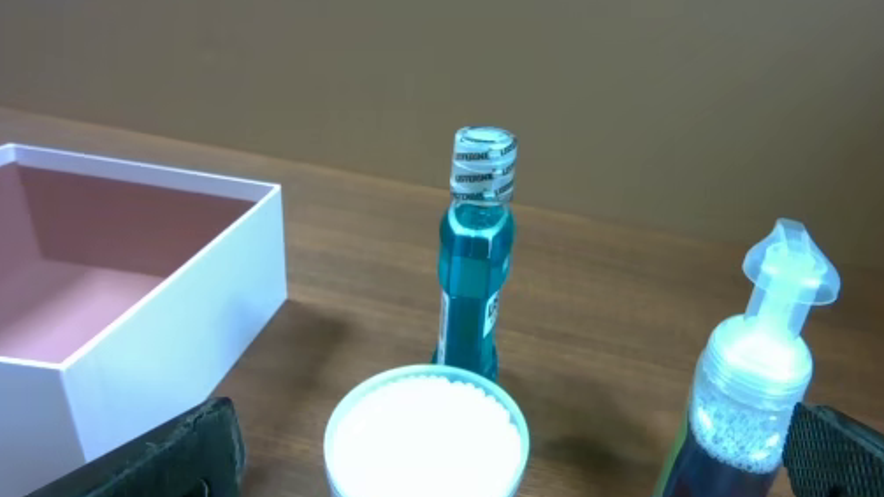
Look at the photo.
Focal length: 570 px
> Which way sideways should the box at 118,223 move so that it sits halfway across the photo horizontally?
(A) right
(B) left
A
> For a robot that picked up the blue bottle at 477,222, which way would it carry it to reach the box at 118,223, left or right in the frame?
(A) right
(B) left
B
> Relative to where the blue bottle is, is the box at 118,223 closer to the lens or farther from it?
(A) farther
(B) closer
A
